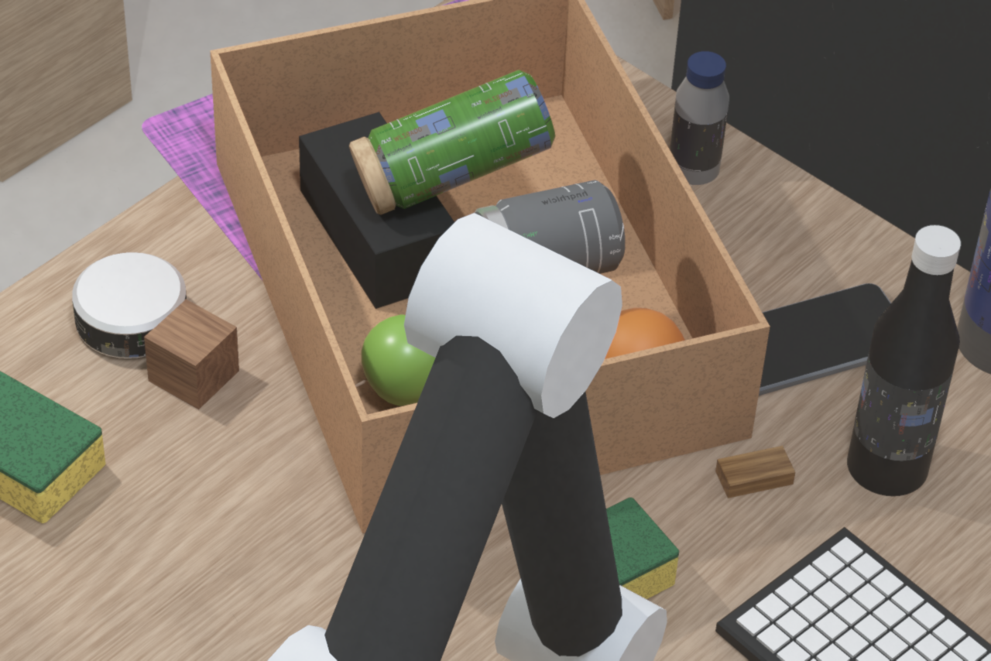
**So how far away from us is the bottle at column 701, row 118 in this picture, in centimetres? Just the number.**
204

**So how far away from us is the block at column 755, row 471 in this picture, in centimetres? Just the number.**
187

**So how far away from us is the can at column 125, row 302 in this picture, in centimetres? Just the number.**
193

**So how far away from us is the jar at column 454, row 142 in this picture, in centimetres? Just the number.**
193

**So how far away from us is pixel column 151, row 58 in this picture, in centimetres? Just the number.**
358

